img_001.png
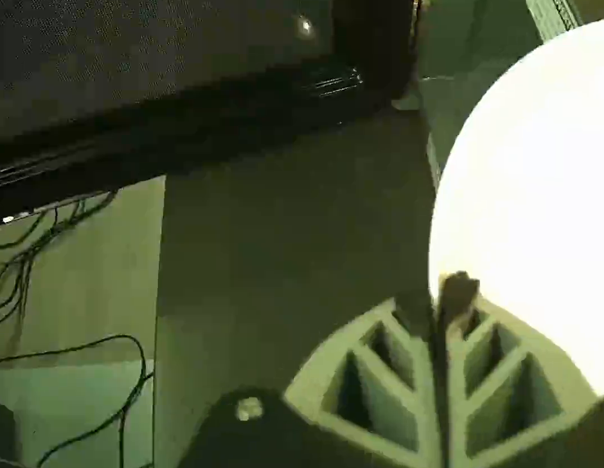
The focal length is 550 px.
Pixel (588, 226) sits 16.2 cm from the camera.
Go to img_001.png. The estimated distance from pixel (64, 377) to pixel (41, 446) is 14.7 cm.
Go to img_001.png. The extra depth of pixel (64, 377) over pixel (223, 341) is 79.7 cm.
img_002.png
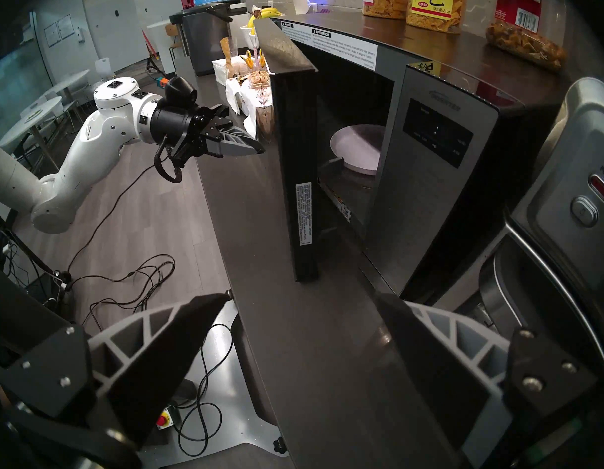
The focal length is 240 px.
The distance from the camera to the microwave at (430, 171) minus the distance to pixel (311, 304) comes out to -17.9 cm.
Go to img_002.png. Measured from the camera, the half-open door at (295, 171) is 23.7 cm away.
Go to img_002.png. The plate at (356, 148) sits 51.0 cm from the camera.
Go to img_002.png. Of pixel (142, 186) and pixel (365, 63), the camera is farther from pixel (142, 186).
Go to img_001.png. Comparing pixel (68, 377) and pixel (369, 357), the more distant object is pixel (68, 377).
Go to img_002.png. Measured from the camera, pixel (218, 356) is 102.7 cm away.
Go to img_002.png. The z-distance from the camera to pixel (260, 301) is 37.6 cm.
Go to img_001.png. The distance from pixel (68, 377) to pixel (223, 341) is 93.1 cm.
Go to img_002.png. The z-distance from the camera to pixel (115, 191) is 196.1 cm.
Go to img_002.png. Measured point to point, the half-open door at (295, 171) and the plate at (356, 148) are 32.4 cm apart.
